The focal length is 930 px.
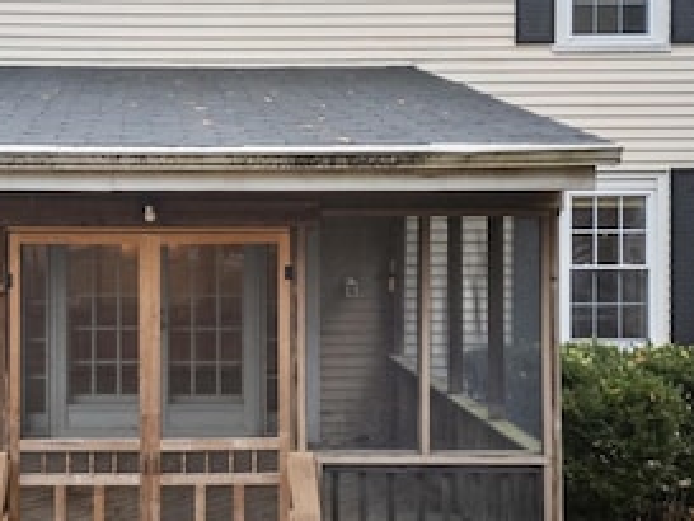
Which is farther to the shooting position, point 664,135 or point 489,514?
point 664,135

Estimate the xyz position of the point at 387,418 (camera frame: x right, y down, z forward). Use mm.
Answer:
(204, 861, 5139)

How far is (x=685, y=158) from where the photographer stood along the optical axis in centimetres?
922

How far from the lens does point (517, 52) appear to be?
29.6 ft

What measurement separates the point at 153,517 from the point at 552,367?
2.19 metres

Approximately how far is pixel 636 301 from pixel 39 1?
19.9ft

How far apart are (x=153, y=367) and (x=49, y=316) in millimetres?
702

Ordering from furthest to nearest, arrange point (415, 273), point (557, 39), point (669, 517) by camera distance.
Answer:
point (557, 39) > point (669, 517) > point (415, 273)

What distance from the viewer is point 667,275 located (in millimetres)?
9078

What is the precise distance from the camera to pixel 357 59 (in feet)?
28.7

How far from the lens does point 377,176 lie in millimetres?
4570

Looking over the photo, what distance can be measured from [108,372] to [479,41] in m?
5.31

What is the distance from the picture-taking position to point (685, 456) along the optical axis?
24.6 feet

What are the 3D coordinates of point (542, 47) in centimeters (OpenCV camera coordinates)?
(169, -191, 903)

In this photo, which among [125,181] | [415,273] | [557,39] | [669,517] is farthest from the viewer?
[557,39]

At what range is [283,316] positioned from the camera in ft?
16.0

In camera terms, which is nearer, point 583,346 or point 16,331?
point 16,331

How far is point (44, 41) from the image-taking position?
26.6ft

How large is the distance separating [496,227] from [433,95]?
1912 millimetres

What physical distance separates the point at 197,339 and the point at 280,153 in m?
1.22

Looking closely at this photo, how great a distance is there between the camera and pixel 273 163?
4.45 meters

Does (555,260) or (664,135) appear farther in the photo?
(664,135)

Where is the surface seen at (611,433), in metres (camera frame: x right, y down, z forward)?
(1.84, 1.25, 7.07)
